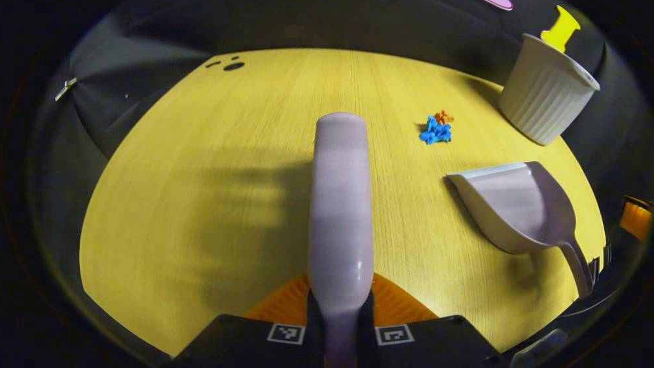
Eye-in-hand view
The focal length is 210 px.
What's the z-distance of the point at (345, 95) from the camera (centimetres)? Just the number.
31.6
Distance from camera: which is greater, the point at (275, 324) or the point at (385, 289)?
point at (385, 289)
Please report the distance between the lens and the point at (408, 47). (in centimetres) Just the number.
40.6
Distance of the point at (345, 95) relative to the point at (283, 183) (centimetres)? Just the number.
20.7
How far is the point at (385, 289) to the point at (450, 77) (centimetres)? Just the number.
56.1
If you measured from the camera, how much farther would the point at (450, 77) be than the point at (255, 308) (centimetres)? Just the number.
31.6
